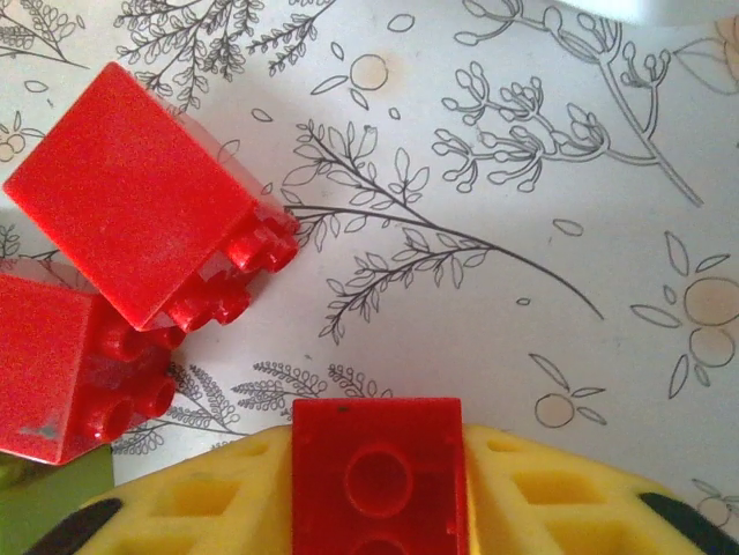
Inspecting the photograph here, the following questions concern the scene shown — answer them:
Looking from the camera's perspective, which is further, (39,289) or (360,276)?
(360,276)

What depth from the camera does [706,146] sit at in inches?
3.90

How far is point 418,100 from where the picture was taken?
0.11m

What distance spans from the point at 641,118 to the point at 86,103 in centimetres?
11.4

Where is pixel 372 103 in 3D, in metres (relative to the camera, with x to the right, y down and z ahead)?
(0.000, -0.041, 0.107)

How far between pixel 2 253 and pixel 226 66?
0.08 m

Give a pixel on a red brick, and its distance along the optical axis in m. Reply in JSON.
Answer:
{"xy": [375, 464], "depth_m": 0.080}

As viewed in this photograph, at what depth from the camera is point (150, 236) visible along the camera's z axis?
79 millimetres

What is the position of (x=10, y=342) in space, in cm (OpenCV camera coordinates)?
(-6.6, 1.2, 8.1)

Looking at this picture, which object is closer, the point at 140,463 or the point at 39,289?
the point at 39,289

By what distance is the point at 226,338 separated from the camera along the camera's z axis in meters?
0.11

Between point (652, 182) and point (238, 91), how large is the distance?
0.10 m

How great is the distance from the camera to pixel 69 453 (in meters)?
0.08

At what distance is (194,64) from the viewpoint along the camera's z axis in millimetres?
111

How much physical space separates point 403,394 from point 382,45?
3.25 inches

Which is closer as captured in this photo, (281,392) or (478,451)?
(478,451)

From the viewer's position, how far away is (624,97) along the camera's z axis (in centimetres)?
10.1

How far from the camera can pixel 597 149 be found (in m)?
0.10
